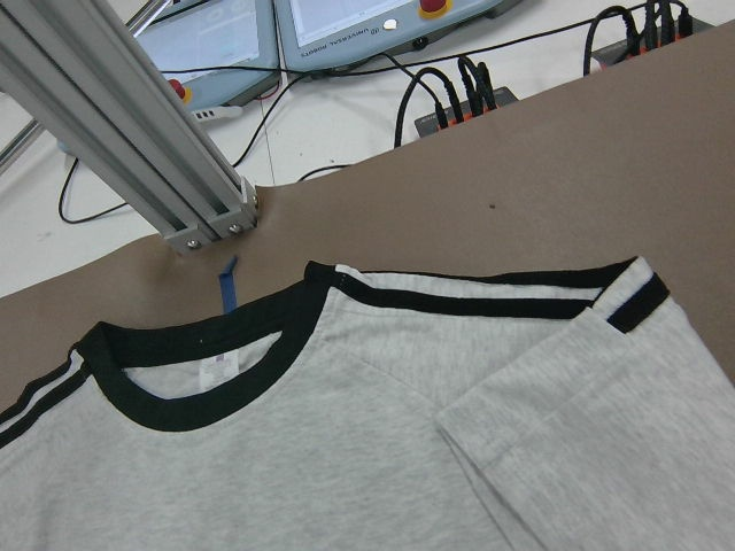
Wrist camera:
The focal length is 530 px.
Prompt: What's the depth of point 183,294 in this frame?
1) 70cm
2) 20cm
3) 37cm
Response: 3) 37cm

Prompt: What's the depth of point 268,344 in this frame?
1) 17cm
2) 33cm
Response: 2) 33cm

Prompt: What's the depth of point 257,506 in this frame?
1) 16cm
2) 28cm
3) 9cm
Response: 2) 28cm

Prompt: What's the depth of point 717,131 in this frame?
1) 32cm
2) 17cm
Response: 1) 32cm

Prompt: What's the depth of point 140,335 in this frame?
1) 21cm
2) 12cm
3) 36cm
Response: 3) 36cm

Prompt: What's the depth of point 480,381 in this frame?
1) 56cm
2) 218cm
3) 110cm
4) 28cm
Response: 4) 28cm

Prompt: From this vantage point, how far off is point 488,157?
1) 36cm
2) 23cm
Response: 1) 36cm

